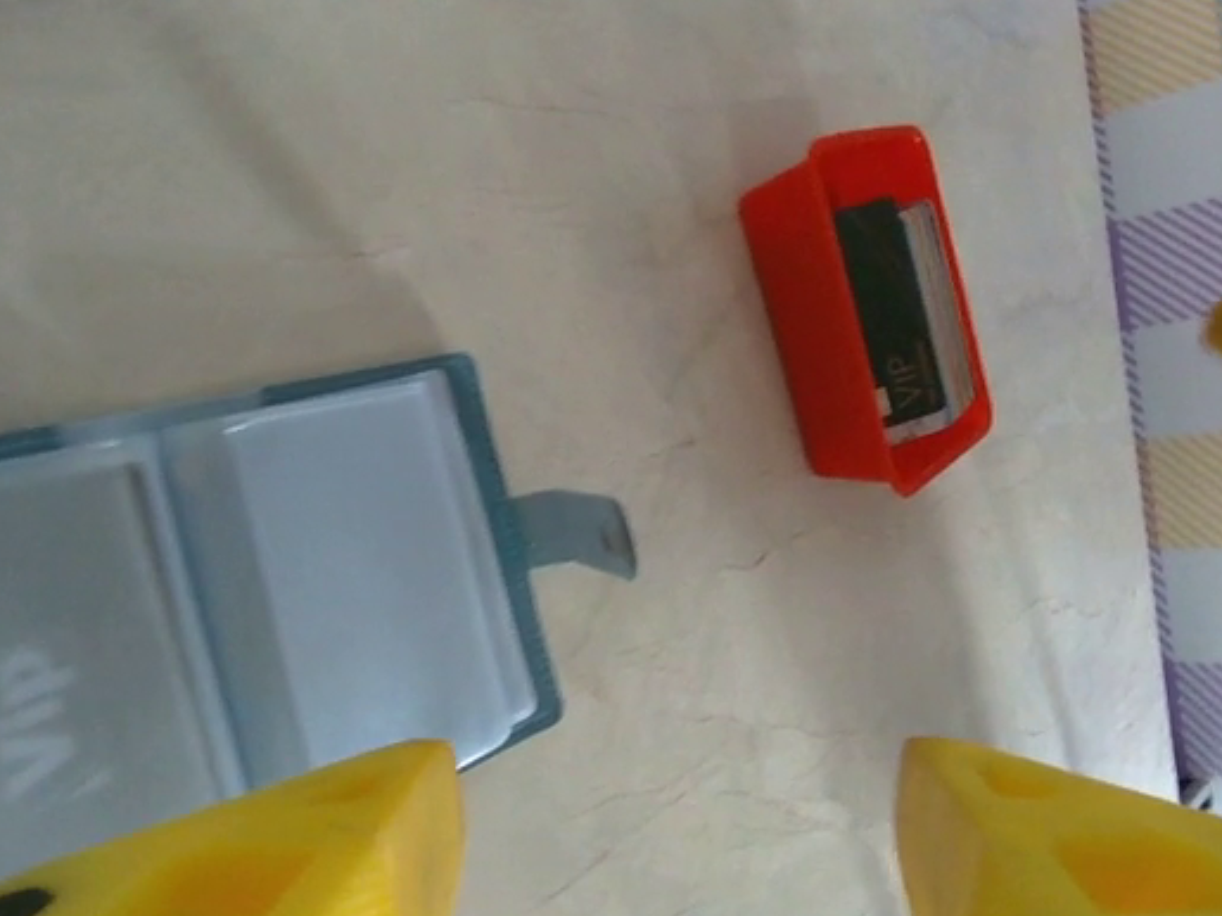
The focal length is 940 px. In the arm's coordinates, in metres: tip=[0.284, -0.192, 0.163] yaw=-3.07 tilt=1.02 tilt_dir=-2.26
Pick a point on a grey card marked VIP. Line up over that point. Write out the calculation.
Grey card marked VIP: pixel (51, 715)
Spot straight below the gripper: (162, 720)
Error right in the image ≈ -0.019 m
Error up in the image ≈ 0.001 m
Image right, in the arm's axes = (cos(yaw), sin(yaw)) = (cos(-3.07), sin(-3.07)) = (-0.997, -0.072)
Image up, in the arm's axes = (-sin(yaw), cos(yaw)) = (0.072, -0.997)
Move = error right × image right + error up × image up = -0.019 × (-0.997, -0.072) + 0.001 × (0.072, -0.997) = (0.019, 0.000) m
New position = tip + move = (0.284, -0.192) + (0.019, 0.000) = (0.303, -0.192) m
Distance to move = √(0.019² + 0.000²) = 0.019 m
Already lined up (within 0.02 m)? 0.019 < 0.02, so yes
